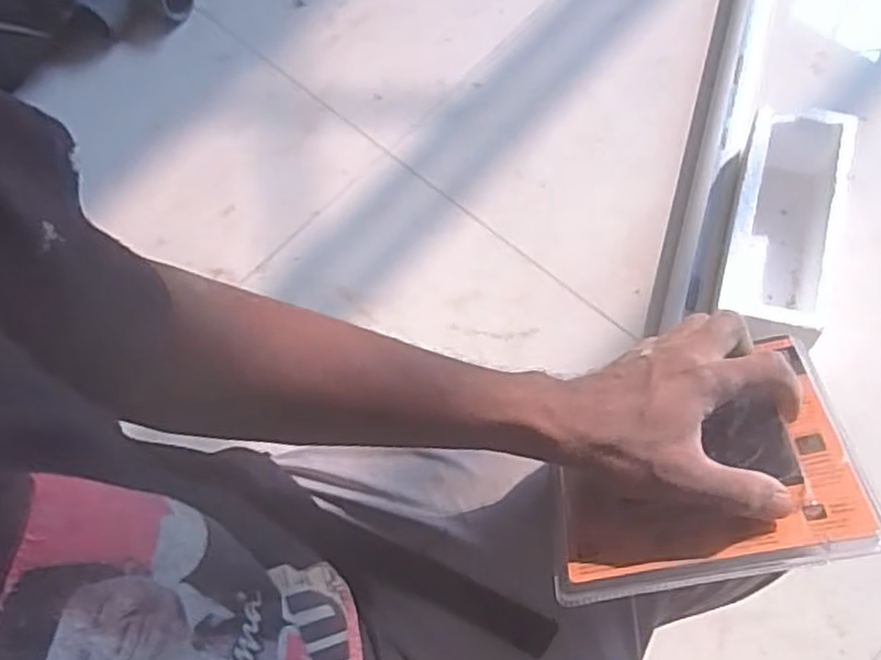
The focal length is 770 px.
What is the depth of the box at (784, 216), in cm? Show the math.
Opposite edges: (801, 114), (762, 341)
Real size ~ 25.3 cm
Size in pixels = sqrt((801 - 762)**2 + (341 - 114)**2) = 230 px
Depth = focal length * real size / size in pixels = 770 * 25.3 / 230 = 84.7 cm
